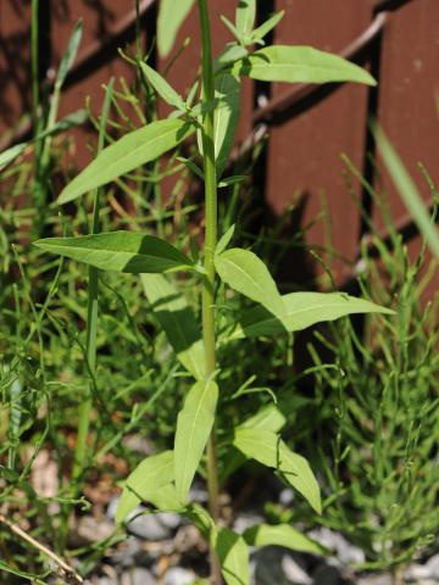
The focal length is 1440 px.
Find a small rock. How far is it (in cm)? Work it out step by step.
Location: (338, 546)
Endpoints: (311, 530), (364, 562)
Size in the image = sqrt((364 - 311)^2 + (562 - 530)^2) = 62 px
Actual size: about 3.6 cm
Distance from the camera = focal length * actual size / size in the image = 1440 * 3.6 / 62 = 83.6 cm
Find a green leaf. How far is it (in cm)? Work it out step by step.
Location: (301, 313)
Endpoints: (233, 327), (393, 311)
Size in the image = sqrt((393 - 233)^2 + (327 - 311)^2) = 161 px
Actual size: about 7.4 cm
Distance from the camera = focal length * actual size / size in the image = 1440 * 7.4 / 161 = 66.2 cm
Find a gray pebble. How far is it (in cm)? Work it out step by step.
Location: (148, 527)
Endpoints: (131, 521), (170, 535)
Size in the image = sqrt((170 - 131)^2 + (535 - 521)^2) = 41 px
Actual size: about 2.4 cm
Distance from the camera = focal length * actual size / size in the image = 1440 * 2.4 / 41 = 84.3 cm
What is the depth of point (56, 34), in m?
0.838
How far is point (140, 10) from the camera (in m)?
0.813
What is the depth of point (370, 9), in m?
0.808
